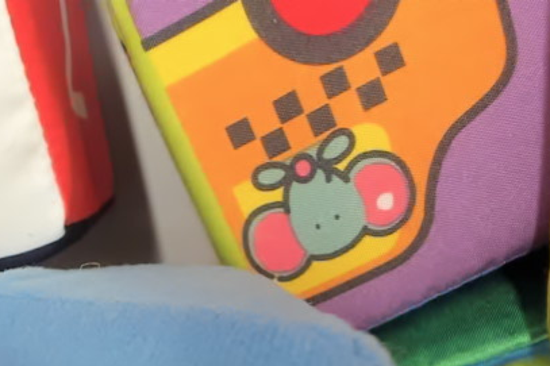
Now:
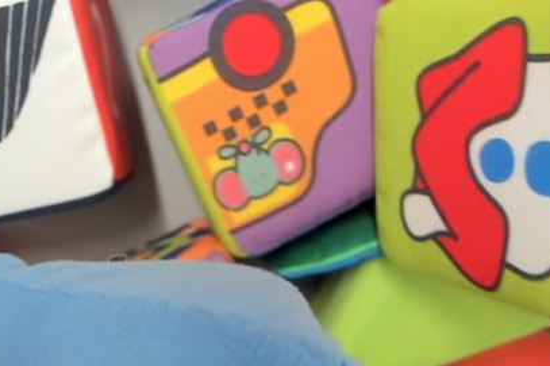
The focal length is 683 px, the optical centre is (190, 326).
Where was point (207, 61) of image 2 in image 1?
[236, 8]
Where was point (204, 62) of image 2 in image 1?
[231, 10]
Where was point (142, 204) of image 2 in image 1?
[129, 250]
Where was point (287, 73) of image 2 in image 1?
[387, 30]
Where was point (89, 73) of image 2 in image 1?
[20, 35]
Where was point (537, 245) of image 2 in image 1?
out of view
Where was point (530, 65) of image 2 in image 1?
out of view
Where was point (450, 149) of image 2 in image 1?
out of view
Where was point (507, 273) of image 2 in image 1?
out of view
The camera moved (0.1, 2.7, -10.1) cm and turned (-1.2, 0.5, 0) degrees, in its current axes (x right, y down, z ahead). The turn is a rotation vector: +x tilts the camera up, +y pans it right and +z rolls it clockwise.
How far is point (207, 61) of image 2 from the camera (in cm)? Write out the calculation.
Same point in image 1: (236, 8)
Lens distortion: small
Corrected for the turn = (236, 8) rotated by (1.2, -0.5, 0) degrees = (230, -9)
Parallax in y = -9 - 61 = -70 px
Pixels from centre = -9 - 326 = -335 px
Depth = (focal length · move down - pixels from centre · move ahead) / parallax = (683 · 2.7 - (-335) · (-10.1)) / (-70) = (1844.1 - 3383.5) / (-70) = -1539.4 / (-70) = 22.0 cm
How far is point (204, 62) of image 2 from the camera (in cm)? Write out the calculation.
Same point in image 1: (231, 10)
Lens distortion: small
Corrected for the turn = (231, 10) rotated by (1.2, -0.5, 0) degrees = (225, -7)
Parallax in y = -7 - 62 = -69 px
Pixels from centre = -7 - 326 = -333 px
Depth = (focal length · move down - pixels from centre · move ahead) / parallax = (683 · 2.7 - (-333) · (-10.1)) / (-69) = (1844.1 - 3363.3) / (-69) = -1519.2 / (-69) = 22.0 cm
